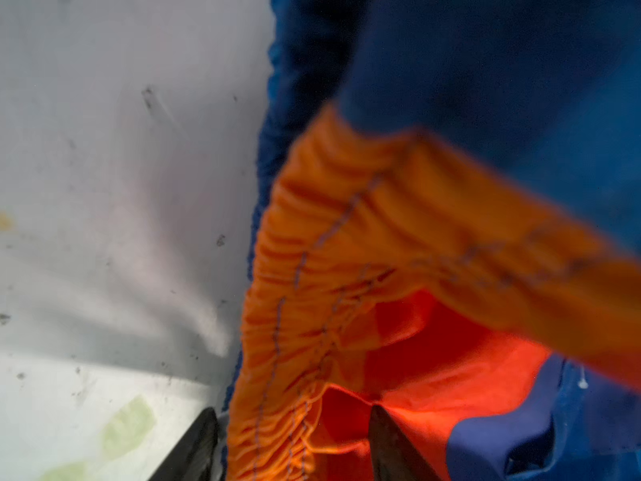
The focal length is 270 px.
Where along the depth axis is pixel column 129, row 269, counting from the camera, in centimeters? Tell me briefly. The camera sees pixel column 129, row 269 at a depth of 7.2 cm.
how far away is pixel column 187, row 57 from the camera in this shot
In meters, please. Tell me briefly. Along the camera's viewing axis, pixel column 187, row 57 is 0.061 m out.
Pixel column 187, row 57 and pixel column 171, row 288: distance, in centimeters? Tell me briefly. From pixel column 187, row 57 to pixel column 171, row 288 it is 5.8 cm.
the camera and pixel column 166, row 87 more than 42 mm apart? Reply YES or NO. YES
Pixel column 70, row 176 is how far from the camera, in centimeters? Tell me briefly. In this image, the depth of pixel column 70, row 176 is roughly 5.9 cm.
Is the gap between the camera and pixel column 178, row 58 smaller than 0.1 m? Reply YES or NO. YES
